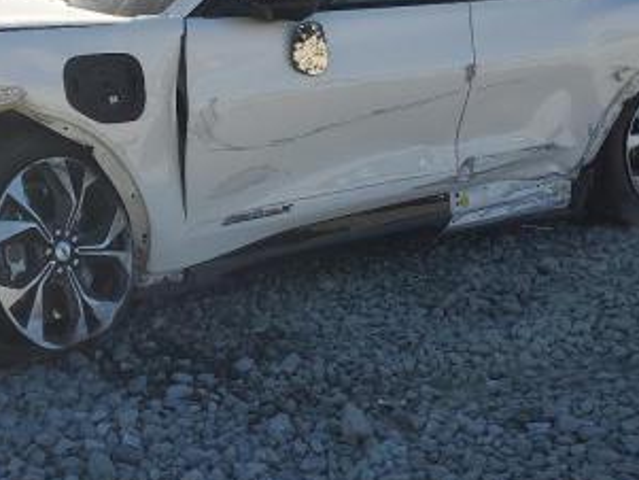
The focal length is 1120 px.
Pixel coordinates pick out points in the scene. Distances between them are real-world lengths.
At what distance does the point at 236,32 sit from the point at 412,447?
4.40 feet

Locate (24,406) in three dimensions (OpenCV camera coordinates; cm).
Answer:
(-82, 46, 307)

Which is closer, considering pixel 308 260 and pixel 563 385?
pixel 563 385

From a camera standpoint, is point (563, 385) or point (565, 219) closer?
point (563, 385)

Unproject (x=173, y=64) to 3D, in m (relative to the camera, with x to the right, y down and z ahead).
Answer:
(-0.44, -0.52, 3.29)

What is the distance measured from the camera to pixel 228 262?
358cm

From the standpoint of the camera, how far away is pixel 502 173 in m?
4.33

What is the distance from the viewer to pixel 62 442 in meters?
2.90

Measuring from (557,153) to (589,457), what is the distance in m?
1.76

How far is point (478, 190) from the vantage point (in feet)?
14.0

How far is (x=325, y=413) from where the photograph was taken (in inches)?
125

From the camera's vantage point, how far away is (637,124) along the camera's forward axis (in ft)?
15.6

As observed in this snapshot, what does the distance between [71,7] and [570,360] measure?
1914 millimetres

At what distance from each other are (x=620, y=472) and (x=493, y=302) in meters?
1.19

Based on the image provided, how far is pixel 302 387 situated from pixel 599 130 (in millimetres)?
1955

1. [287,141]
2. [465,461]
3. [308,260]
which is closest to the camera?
[465,461]

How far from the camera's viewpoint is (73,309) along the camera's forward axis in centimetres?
327

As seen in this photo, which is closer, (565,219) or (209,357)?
(209,357)

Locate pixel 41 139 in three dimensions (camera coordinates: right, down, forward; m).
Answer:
(-0.80, -0.29, 3.13)

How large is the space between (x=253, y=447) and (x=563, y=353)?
1204mm

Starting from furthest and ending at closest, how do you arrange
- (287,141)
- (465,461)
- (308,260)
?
(308,260), (287,141), (465,461)

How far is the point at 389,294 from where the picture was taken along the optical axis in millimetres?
4084

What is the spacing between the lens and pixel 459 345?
371cm
